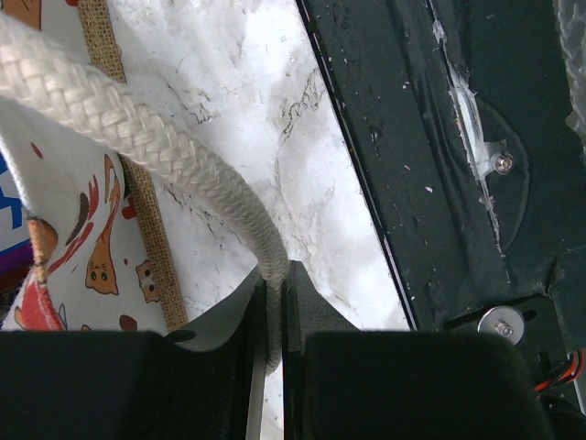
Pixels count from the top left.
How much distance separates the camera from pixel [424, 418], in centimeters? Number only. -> 2.9
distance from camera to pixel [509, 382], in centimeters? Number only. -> 3.2
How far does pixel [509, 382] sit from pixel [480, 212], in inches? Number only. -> 8.0
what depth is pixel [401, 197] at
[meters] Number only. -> 0.211
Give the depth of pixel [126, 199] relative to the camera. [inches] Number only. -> 7.7
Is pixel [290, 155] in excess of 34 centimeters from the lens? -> no
